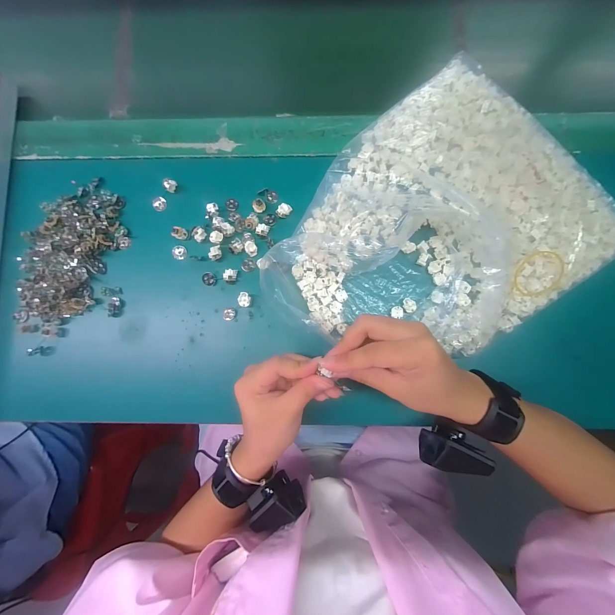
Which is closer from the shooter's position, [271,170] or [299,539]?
[299,539]

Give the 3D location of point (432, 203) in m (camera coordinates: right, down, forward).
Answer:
(0.140, -0.116, 0.324)

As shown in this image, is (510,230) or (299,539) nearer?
(299,539)

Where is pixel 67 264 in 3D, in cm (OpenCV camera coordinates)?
(-26.3, -4.7, 31.7)

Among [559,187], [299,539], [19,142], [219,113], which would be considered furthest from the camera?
[219,113]

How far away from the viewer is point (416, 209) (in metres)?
0.323

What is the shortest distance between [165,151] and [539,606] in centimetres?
58.7

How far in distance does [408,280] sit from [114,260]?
338 millimetres

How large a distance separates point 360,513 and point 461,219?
12.56 inches

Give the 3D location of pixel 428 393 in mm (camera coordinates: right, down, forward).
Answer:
(100, 71, 239)

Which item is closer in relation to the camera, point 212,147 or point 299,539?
point 299,539

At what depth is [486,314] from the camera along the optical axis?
0.993ft

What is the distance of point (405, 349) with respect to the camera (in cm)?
21.6

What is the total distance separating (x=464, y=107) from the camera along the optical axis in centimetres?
31.4

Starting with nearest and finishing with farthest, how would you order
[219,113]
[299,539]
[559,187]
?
[299,539], [559,187], [219,113]

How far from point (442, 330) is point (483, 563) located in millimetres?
208

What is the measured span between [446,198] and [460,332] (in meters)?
0.148

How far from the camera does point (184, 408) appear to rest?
0.319 metres

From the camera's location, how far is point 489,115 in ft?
1.027

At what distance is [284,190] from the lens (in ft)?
1.118

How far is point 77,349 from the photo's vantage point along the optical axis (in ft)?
1.079

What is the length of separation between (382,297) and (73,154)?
406mm

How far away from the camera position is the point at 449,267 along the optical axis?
0.315 meters
